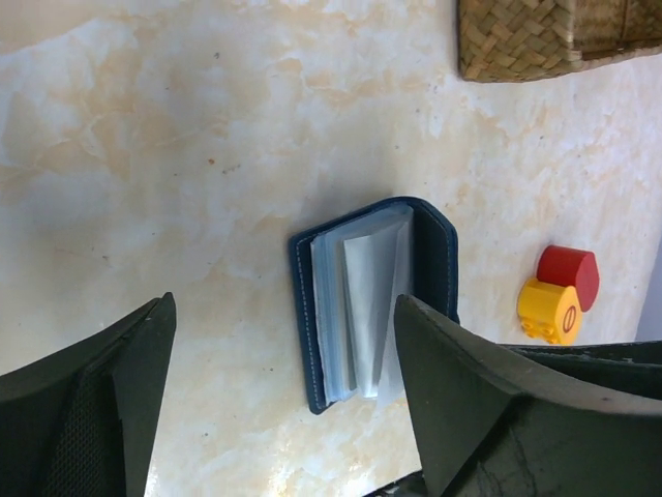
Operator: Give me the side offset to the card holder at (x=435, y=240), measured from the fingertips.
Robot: 78 mm to the right
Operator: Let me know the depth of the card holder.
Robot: 229 mm
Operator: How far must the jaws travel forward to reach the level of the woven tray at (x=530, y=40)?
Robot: 148 mm
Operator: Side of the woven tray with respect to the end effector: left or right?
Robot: right
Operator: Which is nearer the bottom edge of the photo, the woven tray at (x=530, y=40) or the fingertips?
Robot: the fingertips
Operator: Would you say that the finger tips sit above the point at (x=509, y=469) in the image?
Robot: yes
